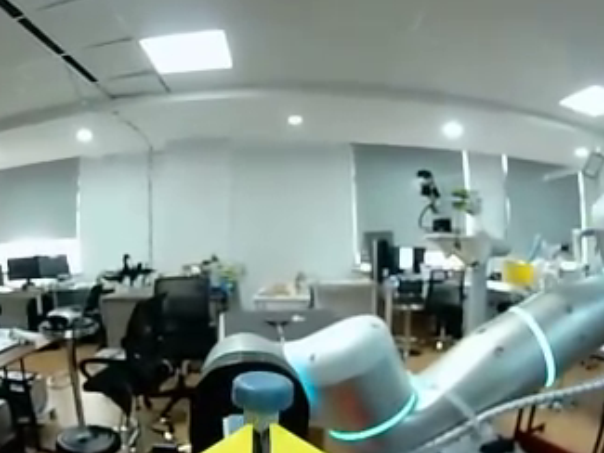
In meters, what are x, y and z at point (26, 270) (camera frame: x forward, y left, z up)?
(4.462, 3.764, -0.489)

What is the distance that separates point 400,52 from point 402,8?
634 mm

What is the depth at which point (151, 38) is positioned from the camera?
7.599ft

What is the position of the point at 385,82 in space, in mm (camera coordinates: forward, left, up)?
(3333, -763, 1301)

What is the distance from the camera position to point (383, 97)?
343.7 cm

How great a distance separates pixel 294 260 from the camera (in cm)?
486.8

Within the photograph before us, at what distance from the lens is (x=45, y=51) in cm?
212.8

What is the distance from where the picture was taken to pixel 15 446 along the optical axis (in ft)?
5.179

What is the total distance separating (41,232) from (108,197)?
1.159 meters

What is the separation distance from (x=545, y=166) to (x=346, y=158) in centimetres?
323.1

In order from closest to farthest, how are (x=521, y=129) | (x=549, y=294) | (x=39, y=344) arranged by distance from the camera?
(x=549, y=294) < (x=39, y=344) < (x=521, y=129)

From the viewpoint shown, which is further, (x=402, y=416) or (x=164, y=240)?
(x=164, y=240)

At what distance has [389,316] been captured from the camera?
4.412 m

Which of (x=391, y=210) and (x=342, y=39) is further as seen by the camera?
(x=391, y=210)

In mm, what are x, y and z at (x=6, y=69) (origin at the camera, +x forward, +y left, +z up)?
(2190, 2143, 1297)

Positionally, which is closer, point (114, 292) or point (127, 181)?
point (114, 292)

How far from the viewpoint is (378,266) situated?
15.533ft

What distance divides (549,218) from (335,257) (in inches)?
135.98

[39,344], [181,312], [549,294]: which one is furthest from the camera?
[181,312]

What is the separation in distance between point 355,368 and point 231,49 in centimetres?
278.3

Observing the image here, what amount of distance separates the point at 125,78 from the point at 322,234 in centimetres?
298.6

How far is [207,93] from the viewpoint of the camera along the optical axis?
3.289 m

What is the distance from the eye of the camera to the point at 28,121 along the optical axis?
10.244 feet
